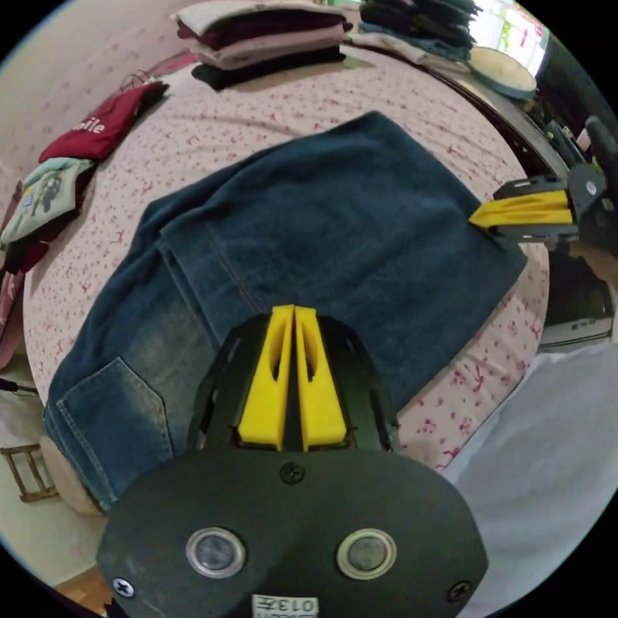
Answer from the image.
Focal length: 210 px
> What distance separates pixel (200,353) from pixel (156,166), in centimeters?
Approximately 37.4 cm.
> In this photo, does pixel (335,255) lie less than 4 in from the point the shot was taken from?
No.
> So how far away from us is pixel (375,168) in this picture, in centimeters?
Approximately 22.1 cm.
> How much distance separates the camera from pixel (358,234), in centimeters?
Approximately 19.9 cm.
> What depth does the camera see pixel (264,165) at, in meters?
Approximately 0.203 m.
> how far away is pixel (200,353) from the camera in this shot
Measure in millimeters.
Approximately 204 mm.
